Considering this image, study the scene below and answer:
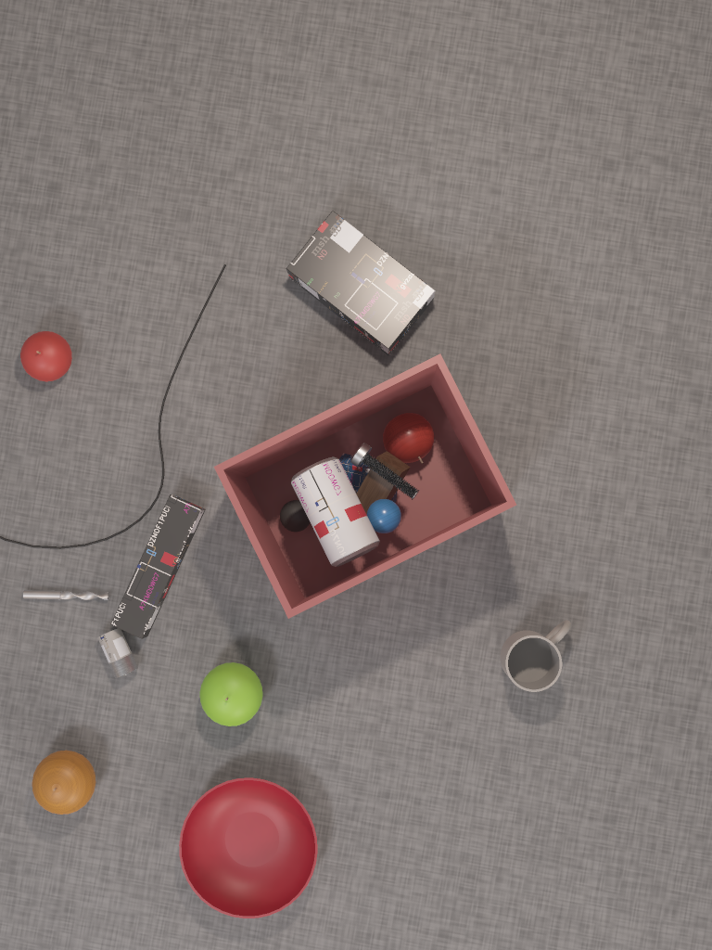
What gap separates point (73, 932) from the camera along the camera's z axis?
1.628 m

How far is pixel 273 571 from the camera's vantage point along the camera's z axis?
1.432m

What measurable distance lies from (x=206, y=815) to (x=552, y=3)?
3.946ft

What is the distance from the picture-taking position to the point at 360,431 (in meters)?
1.644

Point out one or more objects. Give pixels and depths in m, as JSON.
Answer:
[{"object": "battery", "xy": [118, 652], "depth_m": 1.610}, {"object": "bowl", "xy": [247, 848], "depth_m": 1.622}]

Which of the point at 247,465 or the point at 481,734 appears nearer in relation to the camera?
the point at 247,465

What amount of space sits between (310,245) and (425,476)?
34.5 cm

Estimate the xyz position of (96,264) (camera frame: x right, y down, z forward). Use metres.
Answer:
(-0.358, -0.290, 1.668)

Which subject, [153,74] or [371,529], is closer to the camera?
[371,529]

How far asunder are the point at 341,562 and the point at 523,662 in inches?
12.97

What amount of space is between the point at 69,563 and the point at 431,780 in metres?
0.573

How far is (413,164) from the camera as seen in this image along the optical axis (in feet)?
5.451

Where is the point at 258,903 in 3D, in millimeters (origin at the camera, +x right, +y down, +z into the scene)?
(-130, 567, 1597)

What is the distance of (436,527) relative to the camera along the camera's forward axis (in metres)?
1.635

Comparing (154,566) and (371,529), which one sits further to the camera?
(154,566)

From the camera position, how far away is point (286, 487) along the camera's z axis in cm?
164.3

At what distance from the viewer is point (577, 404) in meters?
1.640

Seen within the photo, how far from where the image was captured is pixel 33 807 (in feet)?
5.370
